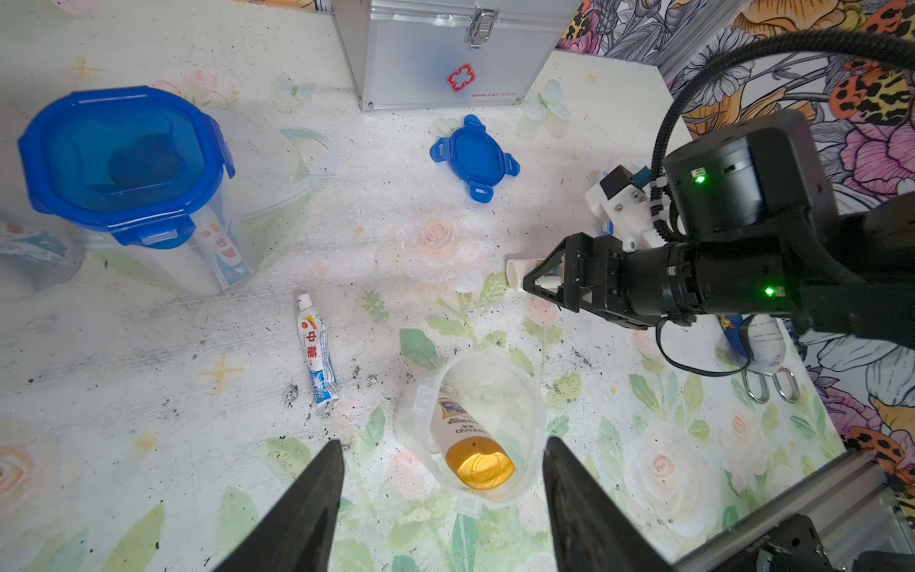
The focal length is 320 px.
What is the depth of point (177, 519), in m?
0.237
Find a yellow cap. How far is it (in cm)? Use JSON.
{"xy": [478, 459], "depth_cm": 19.8}
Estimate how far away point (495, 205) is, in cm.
42.8
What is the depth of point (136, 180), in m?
0.169
